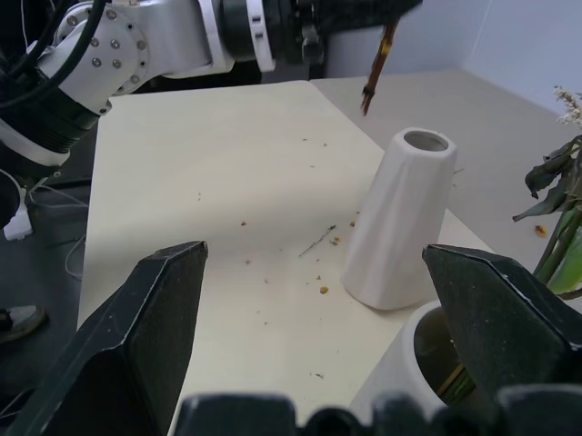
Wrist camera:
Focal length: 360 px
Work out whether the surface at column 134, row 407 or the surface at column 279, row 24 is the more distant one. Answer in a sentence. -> Comparing how far the surface at column 134, row 407 and the surface at column 279, row 24 are from the camera, the farther is the surface at column 279, row 24.
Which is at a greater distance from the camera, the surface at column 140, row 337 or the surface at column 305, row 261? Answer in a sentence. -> Comparing how far the surface at column 140, row 337 and the surface at column 305, row 261 are from the camera, the farther is the surface at column 305, row 261.
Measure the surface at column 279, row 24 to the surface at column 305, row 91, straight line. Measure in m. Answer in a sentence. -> The distance from the surface at column 279, row 24 to the surface at column 305, row 91 is 0.490 meters.
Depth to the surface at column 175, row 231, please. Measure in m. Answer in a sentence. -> The distance between the lens and the surface at column 175, row 231 is 0.371 meters.
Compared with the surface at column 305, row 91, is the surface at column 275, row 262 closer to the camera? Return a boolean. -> True
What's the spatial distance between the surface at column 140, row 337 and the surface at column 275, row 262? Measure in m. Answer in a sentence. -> The distance separating the surface at column 140, row 337 and the surface at column 275, row 262 is roughly 0.286 meters.
